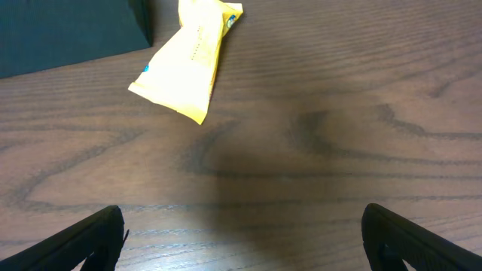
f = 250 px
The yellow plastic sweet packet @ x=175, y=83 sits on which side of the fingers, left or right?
Left, judging by the image.
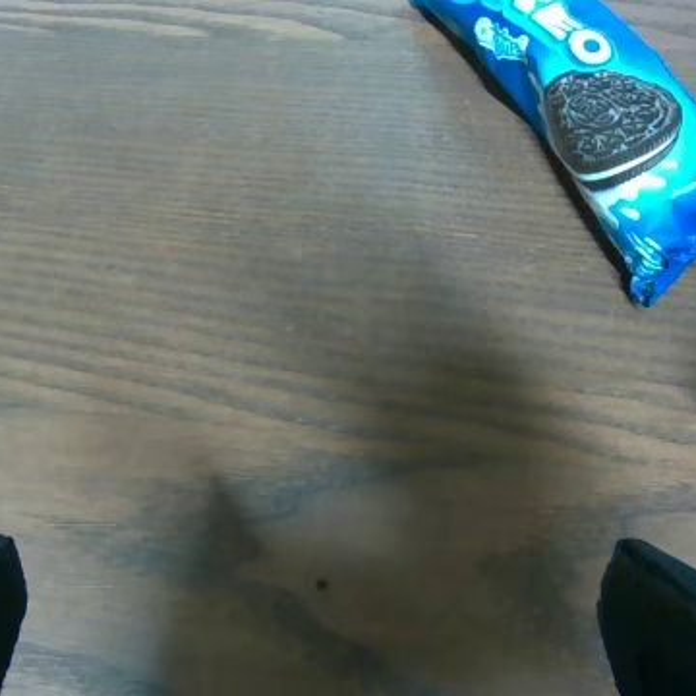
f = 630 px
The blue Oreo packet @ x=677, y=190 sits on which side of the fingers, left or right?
Right, judging by the image.
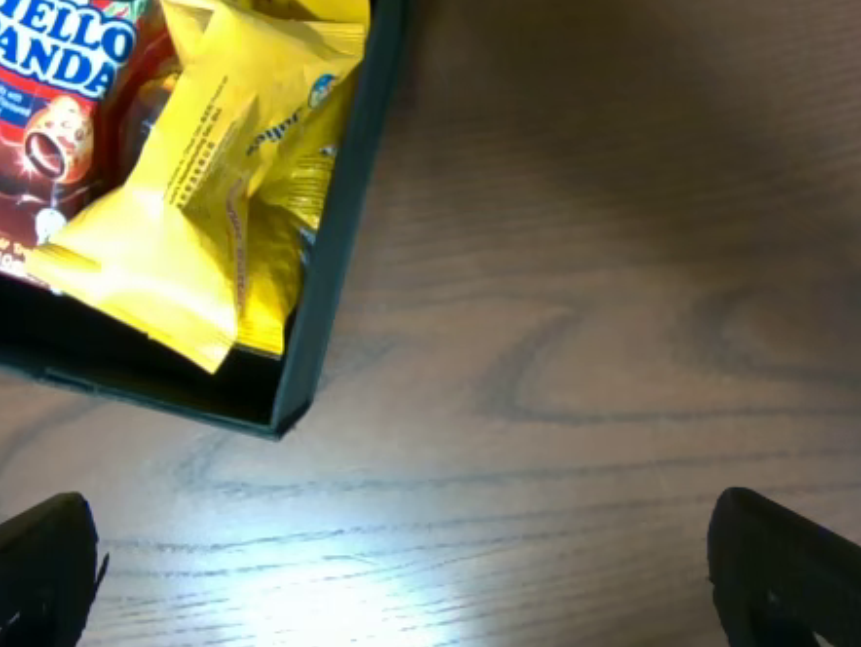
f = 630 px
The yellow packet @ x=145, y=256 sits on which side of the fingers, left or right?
Left, judging by the image.
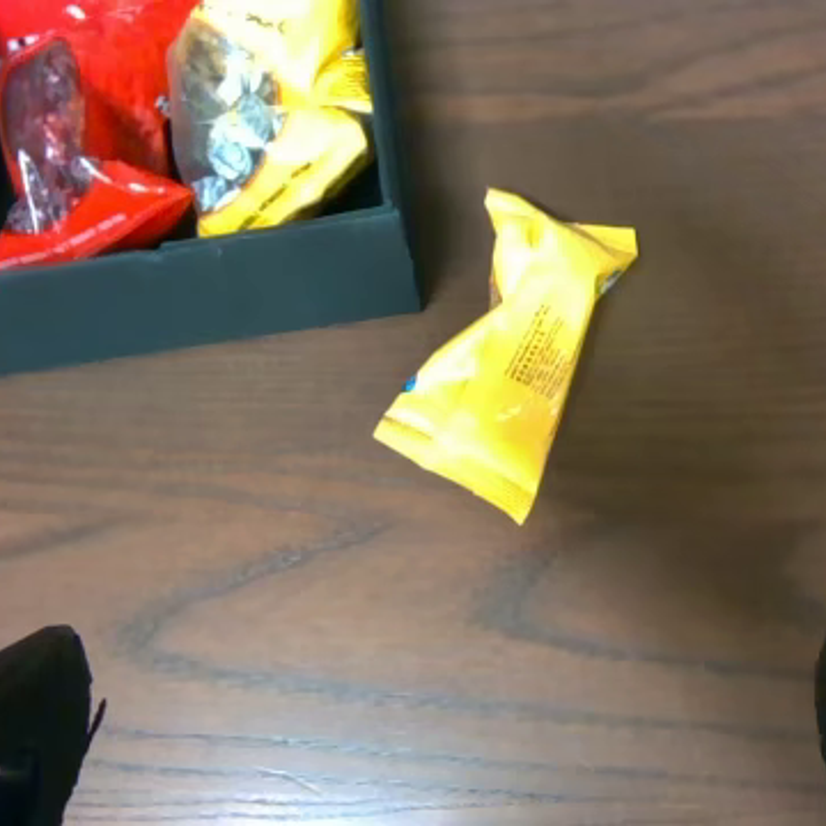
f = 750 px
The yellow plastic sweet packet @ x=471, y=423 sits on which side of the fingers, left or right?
Right, judging by the image.
